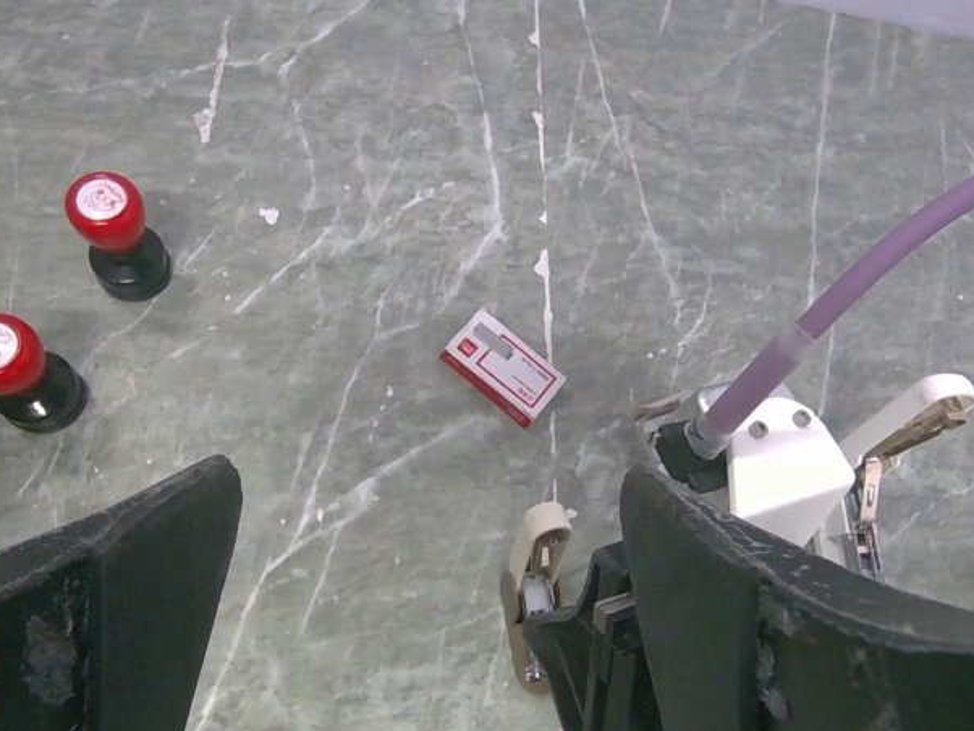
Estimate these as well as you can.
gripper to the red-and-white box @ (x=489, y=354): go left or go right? right
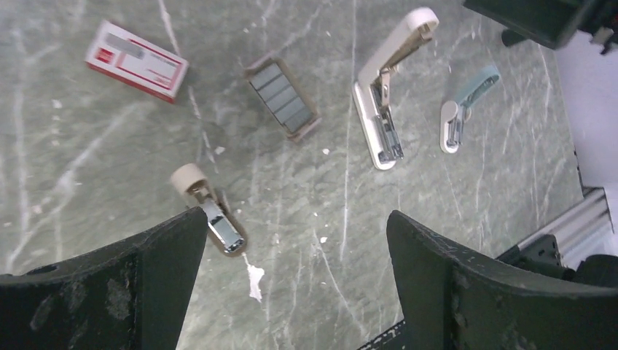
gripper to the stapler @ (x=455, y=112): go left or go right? right
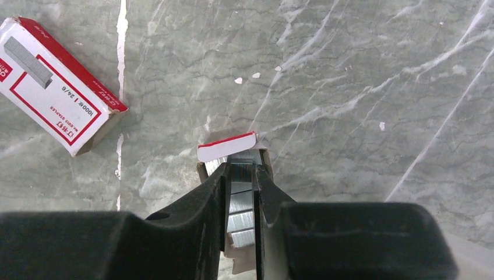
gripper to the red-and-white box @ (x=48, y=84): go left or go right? left
